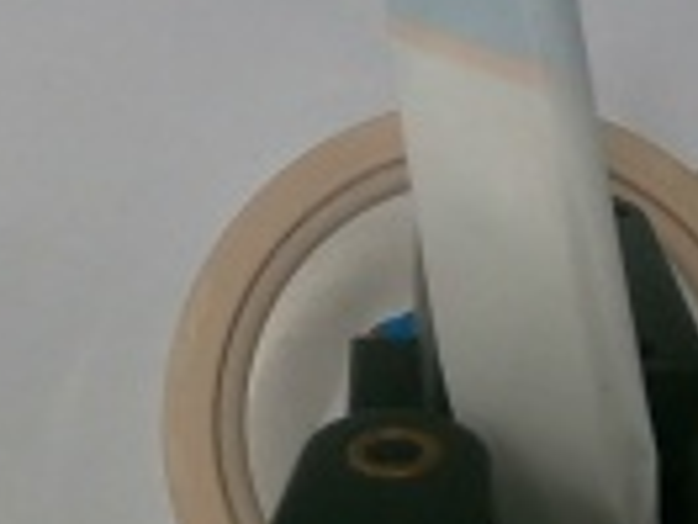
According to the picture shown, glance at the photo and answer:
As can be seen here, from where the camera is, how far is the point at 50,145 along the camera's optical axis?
241 mm

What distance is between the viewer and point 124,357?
0.765 feet

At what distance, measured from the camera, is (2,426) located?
23.2 cm

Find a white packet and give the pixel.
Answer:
(515, 330)

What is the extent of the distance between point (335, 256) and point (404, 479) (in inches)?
2.90

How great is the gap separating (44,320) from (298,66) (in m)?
0.073

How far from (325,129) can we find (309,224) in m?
0.100

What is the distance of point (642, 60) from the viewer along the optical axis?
24.0cm

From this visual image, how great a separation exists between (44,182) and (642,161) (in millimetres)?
139

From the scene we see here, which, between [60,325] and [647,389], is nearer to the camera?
[647,389]

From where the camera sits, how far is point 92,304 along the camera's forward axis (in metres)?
0.235

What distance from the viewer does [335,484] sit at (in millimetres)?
75

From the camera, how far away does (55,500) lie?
0.753 feet

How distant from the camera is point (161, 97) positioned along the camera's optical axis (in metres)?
0.241

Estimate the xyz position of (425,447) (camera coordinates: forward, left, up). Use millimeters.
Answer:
(79, -5, -13)

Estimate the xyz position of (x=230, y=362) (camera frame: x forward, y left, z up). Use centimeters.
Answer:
(13.9, 1.4, -1.2)
